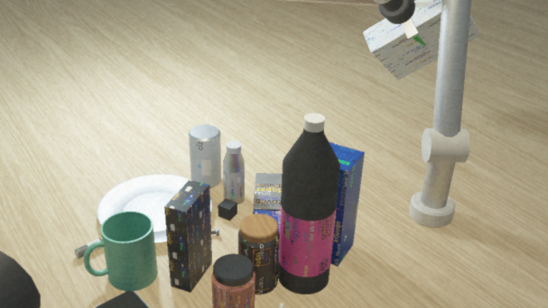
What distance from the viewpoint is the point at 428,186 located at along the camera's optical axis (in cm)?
117.7

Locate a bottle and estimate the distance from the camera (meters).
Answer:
[234, 173], 1.199 meters

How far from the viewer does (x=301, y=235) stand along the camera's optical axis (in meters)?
0.967

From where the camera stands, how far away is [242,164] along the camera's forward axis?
1200mm

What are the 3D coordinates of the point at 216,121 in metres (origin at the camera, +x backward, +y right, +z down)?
(-1.538, -0.145, -0.082)

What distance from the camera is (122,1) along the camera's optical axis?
7.662ft

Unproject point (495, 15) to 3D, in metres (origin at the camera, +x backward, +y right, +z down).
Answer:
(-2.246, 0.777, -0.489)

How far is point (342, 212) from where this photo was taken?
1.031 meters

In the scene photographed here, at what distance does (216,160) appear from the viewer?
1257 mm

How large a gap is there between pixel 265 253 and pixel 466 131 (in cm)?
43.3

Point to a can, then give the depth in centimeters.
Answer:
(205, 154), 123.6 centimeters

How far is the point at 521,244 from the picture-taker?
1.164 m

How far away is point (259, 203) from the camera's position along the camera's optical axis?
1208 millimetres
